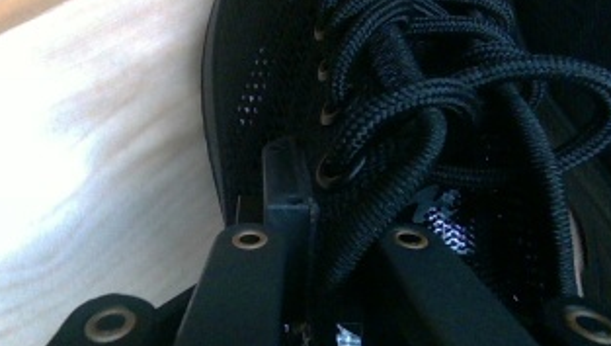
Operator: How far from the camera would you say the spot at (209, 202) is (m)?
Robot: approximately 0.167 m
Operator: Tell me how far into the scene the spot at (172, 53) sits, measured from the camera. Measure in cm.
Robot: approximately 17.4 cm
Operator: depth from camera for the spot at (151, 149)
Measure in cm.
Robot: approximately 16.6 cm
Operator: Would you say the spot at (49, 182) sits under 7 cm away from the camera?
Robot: no
